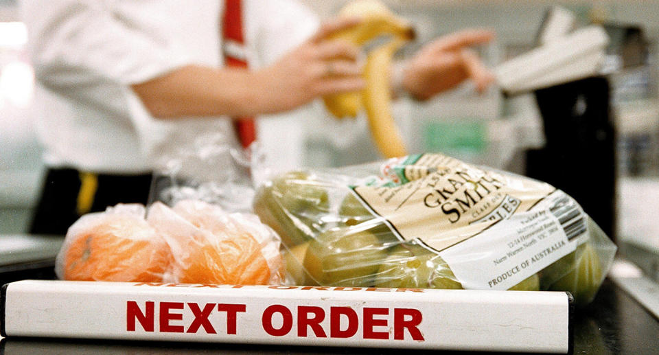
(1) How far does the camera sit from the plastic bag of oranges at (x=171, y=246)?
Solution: Roughly 0.637 metres
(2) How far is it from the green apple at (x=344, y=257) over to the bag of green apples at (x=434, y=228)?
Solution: Roughly 0.075 metres
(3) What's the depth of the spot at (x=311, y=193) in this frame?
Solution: Roughly 0.661 metres
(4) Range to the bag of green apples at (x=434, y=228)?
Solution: Roughly 0.620 metres
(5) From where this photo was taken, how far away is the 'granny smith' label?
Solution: Roughly 0.622 metres
